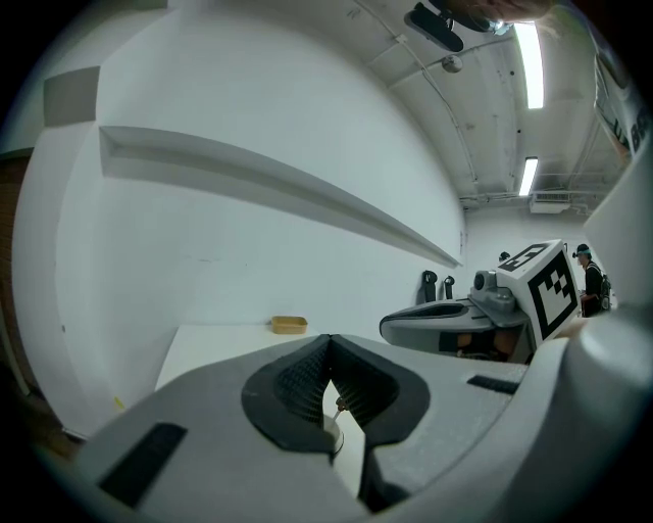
Comparing the spot at pixel (282, 310) and the spot at pixel (199, 209), the more distant object is the spot at pixel (282, 310).
The camera's distance to the spot at pixel (430, 153) is greater than its distance to the small tan box at (288, 325) by 105.0 cm.
Seen from the camera, of the spot at pixel (360, 130) and the spot at pixel (387, 153) the further one is the spot at pixel (387, 153).
